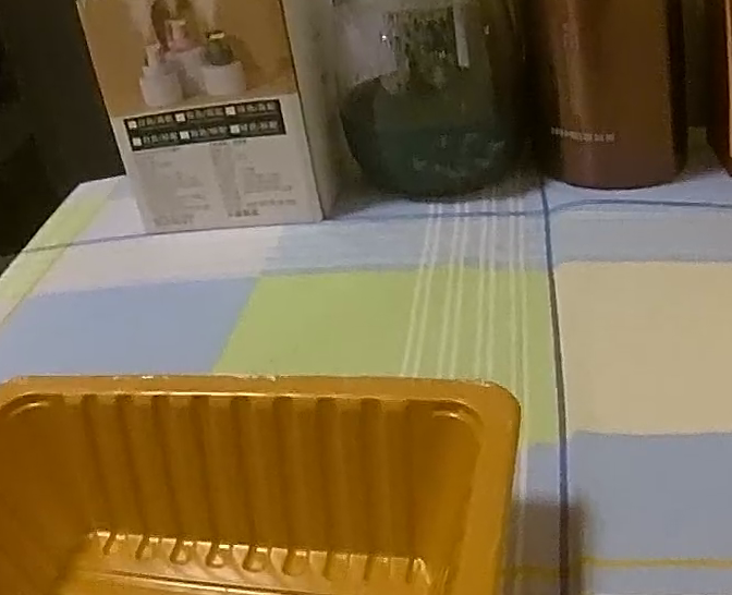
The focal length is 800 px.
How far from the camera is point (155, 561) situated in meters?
0.31

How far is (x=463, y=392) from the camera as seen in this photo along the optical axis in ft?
0.90

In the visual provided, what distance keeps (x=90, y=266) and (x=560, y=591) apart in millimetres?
404

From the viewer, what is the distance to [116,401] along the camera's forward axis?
0.30 meters

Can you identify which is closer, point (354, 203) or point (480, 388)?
point (480, 388)

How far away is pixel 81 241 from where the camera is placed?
590 millimetres

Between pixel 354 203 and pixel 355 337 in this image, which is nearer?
pixel 355 337

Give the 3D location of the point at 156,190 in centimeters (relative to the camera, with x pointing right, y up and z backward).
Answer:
(-14.3, 7.8, -55.4)

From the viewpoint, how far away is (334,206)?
0.56m

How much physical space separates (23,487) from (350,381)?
0.464 ft

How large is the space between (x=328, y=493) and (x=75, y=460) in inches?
4.24

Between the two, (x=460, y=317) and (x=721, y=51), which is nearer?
(x=460, y=317)

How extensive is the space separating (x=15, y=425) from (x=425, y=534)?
0.557ft

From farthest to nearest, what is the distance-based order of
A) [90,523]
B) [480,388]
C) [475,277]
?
1. [475,277]
2. [90,523]
3. [480,388]

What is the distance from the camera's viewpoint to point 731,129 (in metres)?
0.51

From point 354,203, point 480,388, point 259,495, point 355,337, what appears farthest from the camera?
point 354,203

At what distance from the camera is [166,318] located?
0.47 meters

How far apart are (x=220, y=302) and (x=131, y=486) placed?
7.10 inches

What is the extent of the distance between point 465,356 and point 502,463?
0.514 feet

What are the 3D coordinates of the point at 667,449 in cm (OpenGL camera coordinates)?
(12.7, -5.9, -32.1)

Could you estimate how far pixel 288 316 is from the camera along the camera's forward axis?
457 millimetres

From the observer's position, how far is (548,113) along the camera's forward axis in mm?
535

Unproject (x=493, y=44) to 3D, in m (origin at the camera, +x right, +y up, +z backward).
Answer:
(0.084, 0.168, -0.513)
